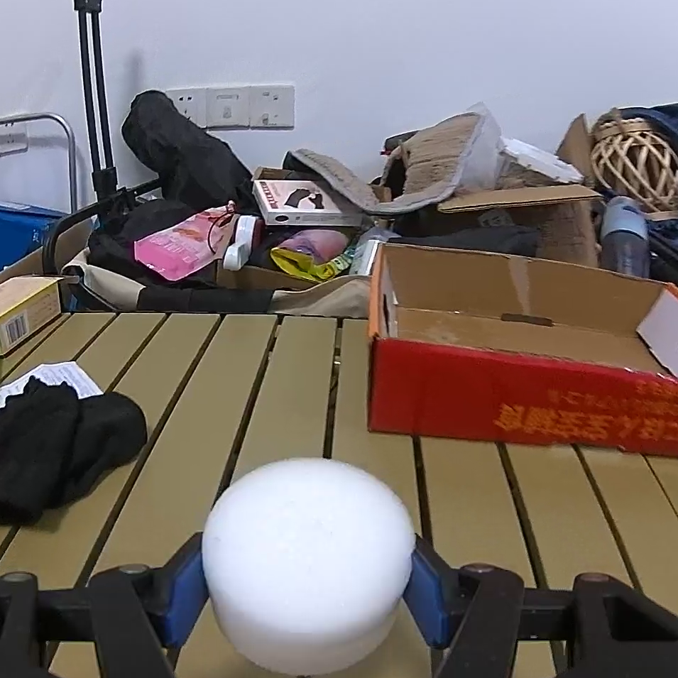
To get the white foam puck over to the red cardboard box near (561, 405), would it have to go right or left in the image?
right
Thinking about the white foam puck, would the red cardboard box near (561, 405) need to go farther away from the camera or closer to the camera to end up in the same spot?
closer
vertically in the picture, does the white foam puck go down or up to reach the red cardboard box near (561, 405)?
up
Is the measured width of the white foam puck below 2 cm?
No.
